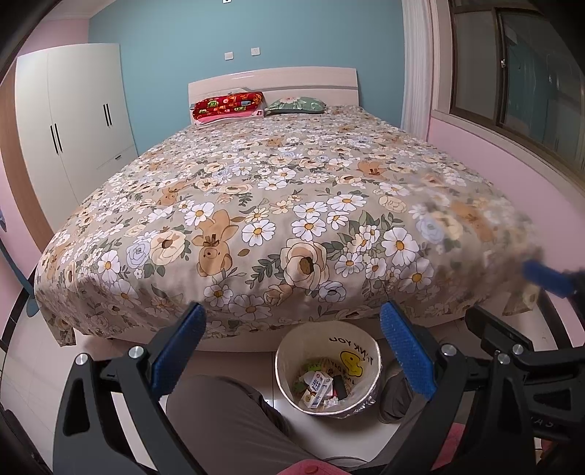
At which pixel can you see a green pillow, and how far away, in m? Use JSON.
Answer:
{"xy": [296, 104], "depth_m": 1.703}

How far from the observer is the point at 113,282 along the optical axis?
350 mm

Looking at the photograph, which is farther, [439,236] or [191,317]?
[439,236]

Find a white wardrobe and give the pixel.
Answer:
[70,121]

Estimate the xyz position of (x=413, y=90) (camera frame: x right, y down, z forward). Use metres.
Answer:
(1.175, -1.521, 1.610)

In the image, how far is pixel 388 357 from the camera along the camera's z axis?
0.687 metres

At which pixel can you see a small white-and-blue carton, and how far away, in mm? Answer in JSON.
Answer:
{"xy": [317, 387], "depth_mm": 567}

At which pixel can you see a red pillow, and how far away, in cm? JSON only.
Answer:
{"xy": [229, 106], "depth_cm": 158.5}

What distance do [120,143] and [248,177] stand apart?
7.943ft

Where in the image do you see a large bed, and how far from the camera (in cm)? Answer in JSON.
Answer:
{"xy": [278, 205], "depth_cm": 48.5}

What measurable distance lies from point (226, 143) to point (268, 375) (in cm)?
109.4

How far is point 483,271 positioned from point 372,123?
1.323 metres

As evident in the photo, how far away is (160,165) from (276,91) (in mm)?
1573

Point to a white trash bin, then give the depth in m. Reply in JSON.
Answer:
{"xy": [327, 340], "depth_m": 0.594}

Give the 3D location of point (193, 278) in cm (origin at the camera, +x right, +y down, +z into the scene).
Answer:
(-18.2, 6.4, 37.0)

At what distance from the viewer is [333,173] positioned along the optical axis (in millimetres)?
619

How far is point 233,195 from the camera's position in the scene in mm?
538

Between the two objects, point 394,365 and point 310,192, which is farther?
point 394,365

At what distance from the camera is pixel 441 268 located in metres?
0.377

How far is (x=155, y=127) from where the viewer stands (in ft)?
6.610

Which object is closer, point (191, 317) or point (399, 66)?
point (191, 317)

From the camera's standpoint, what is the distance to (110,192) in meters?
0.710

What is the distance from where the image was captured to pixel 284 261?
38.5 cm
